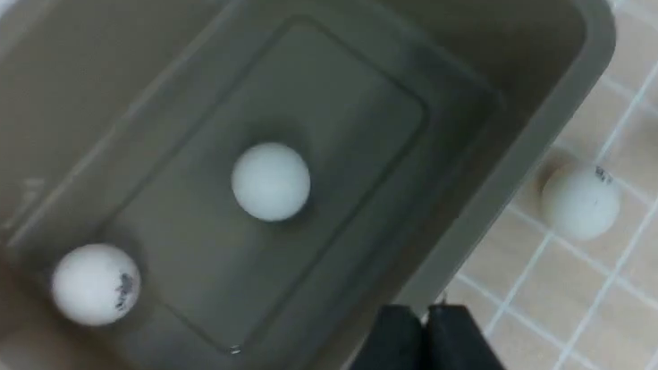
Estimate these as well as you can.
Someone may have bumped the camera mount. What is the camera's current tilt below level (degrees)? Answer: 73
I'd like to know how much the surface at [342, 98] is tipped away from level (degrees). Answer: 2
